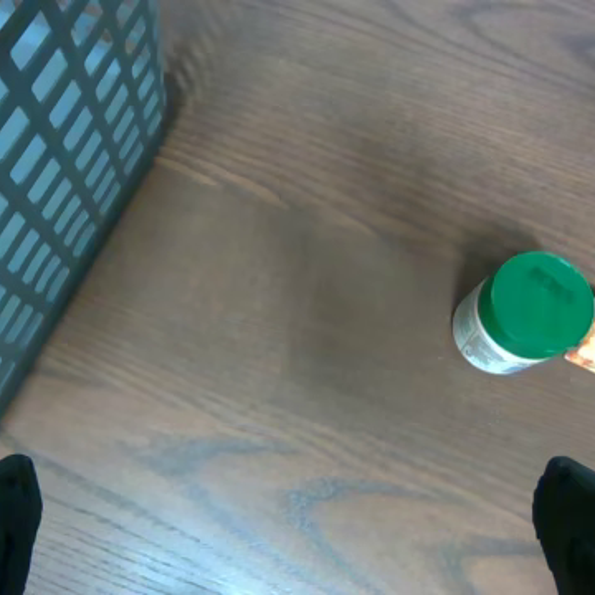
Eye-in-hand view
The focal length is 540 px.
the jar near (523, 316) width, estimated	63 millimetres
